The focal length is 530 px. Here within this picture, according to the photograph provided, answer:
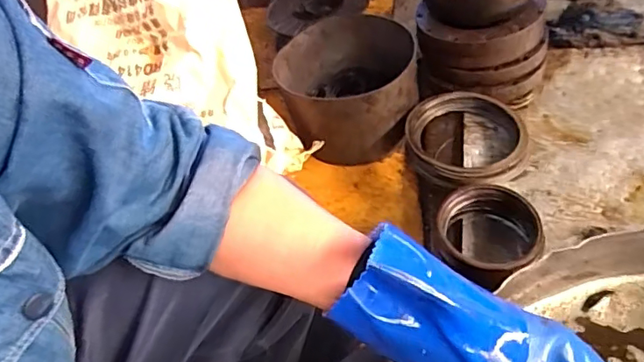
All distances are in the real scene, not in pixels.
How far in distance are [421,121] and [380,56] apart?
0.183 metres

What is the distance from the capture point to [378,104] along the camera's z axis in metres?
0.891

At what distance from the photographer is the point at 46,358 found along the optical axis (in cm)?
31.6

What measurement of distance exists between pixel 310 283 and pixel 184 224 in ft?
0.300

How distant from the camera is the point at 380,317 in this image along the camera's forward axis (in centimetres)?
34.3

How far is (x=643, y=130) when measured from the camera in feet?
3.030

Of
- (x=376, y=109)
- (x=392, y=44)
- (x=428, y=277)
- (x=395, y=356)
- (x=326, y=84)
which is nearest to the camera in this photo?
(x=428, y=277)

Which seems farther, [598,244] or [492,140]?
[492,140]

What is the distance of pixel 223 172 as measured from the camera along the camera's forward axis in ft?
1.170

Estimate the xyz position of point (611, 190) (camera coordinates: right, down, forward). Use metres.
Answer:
(0.478, 0.016, 0.856)

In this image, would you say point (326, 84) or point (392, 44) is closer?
point (392, 44)

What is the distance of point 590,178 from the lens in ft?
2.866

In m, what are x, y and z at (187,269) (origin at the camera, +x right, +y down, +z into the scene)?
(-0.098, 0.065, 0.396)

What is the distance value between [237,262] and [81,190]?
110 millimetres

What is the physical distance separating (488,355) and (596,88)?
85.0cm

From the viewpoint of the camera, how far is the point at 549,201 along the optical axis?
2.801 ft

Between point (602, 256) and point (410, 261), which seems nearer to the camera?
point (410, 261)

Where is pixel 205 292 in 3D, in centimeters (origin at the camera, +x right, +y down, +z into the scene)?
(-8.9, 8.6, 41.6)

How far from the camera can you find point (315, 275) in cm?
35.4

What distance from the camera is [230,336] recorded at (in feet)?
1.481

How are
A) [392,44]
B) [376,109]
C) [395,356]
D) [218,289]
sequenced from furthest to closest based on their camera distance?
[392,44] → [376,109] → [218,289] → [395,356]

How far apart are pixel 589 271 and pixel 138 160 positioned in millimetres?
391

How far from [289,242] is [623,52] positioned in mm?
934
